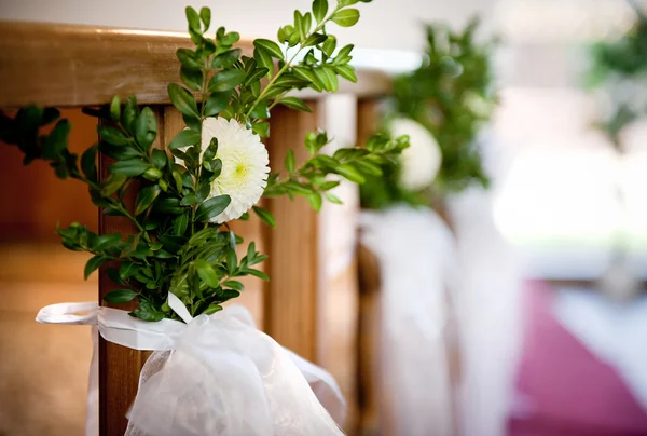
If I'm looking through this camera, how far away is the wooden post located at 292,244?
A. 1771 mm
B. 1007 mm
B
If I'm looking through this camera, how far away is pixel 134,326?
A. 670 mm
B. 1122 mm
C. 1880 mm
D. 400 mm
A
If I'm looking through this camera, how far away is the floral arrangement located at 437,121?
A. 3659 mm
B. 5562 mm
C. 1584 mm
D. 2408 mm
C
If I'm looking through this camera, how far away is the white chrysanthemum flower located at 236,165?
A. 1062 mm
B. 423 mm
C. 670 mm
C
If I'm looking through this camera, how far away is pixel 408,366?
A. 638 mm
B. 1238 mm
B
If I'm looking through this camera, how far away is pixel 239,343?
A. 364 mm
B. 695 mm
B
